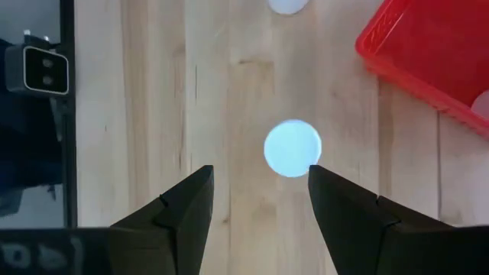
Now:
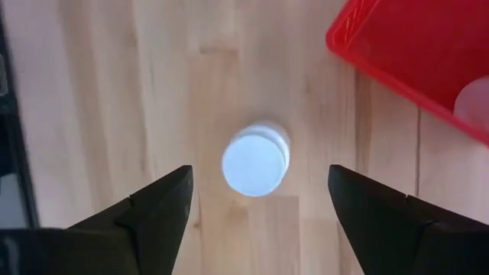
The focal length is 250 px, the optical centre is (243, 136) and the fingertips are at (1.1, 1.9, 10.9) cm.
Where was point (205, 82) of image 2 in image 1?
[242, 90]
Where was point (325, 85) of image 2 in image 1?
[350, 92]
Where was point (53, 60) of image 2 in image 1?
[111, 66]
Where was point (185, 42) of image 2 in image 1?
[226, 54]
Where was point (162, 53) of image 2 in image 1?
[206, 63]
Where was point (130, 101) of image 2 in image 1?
[174, 105]
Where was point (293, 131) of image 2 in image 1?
[320, 134]
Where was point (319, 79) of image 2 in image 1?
[345, 87]
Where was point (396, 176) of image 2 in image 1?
[418, 178]
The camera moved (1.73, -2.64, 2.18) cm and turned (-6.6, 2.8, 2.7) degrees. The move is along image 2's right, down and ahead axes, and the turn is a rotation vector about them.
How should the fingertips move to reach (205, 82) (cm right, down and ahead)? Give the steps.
In image 1: (242, 90)
Lens distortion: small
Without the rotation = (242, 90) rotated by (6.6, -2.8, -2.7) degrees = (227, 60)
Disparity in x = 227 - 205 = 22 px
Pixels from centre = 227 - 243 = -16 px
Depth = (focal length * move right - pixels from centre * move ahead) / disparity = (250 * 1.73 - (-16) * 2.18) / 22 = (432.5 - (-34.88)) / 22 = 467.38 / 22 = 21.2 cm
Right of the camera = (x - centre x) * depth / focal length = (205 - 243) * 21.2 / 250 = -3.2 cm
Down from the camera = (y - centre y) * depth / focal length = (82 - 136) * 21.2 / 250 = -4.6 cm
From the fingertips = (right, down, depth) - fingertips = (-3.2, -4.6, 21.2) - (1.1, 1.9, 10.9) = (-4.3, -6.5, 10.3) cm
Would closing now pinch that exact spot? no
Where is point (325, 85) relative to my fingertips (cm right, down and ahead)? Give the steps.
In image 1: (350, 92)
Lens distortion: small
Without the rotation = (350, 92) rotated by (6.6, -2.8, -2.7) degrees = (336, 58)
Disparity in y = 58 - 85 = -27 px
Pixels from centre = 58 - 136 = -78 px
Depth = (focal length * move down - pixels from centre * move ahead) / disparity = (250 * (-2.64) - (-78) * 2.18) / (-27) = (-660 - (-170.04)) / (-27) = -489.96 / (-27) = 18.1 cm
Right of the camera = (x - centre x) * depth / focal length = (325 - 243) * 18.1 / 250 = 5.9 cm
Down from the camera = (y - centre y) * depth / focal length = (85 - 136) * 18.1 / 250 = -3.7 cm
From the fingertips = (right, down, depth) - fingertips = (5.9, -3.7, 18.1) - (1.1, 1.9, 10.9) = (4.8, -5.6, 7.2) cm
Would closing now pinch that exact spot? no
